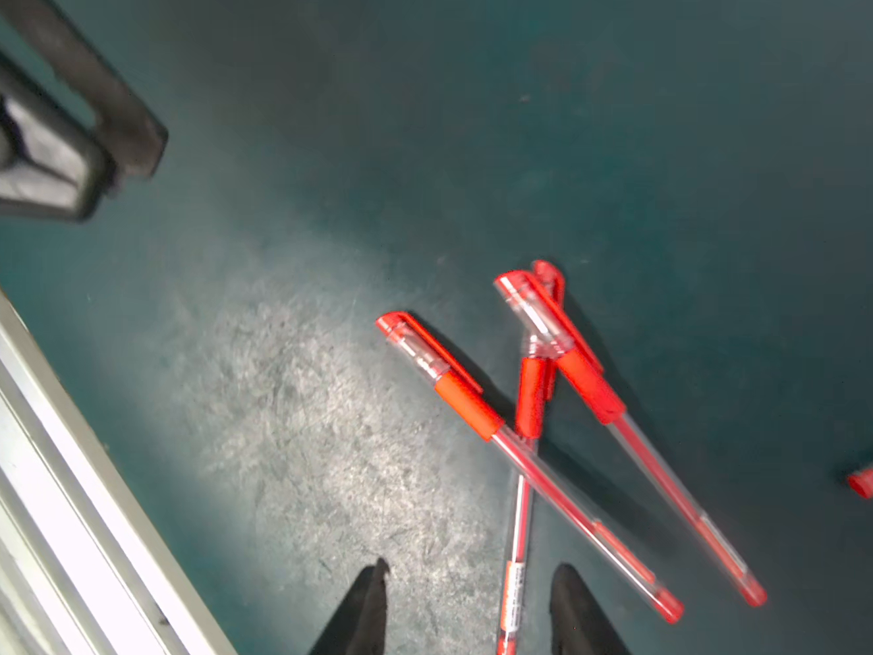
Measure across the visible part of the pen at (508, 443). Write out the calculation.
Real size ≈ 16.1 cm
Opposite edges: (387, 313), (675, 621)
Apparent size = sqrt((675 - 387)^2 + (621 - 313)^2) = 422 px
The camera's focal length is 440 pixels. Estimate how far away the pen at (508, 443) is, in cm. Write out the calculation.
Depth = focal length * real size / apparent size = 440 * 16.1 / 422 = 16.8 cm
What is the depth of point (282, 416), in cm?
19.6
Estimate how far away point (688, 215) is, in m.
0.177
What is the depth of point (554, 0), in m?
0.186
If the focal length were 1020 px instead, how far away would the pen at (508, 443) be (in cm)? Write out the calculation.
Depth = focal length * real size / apparent size = 1020 * 16.1 / 422 = 38.9 cm
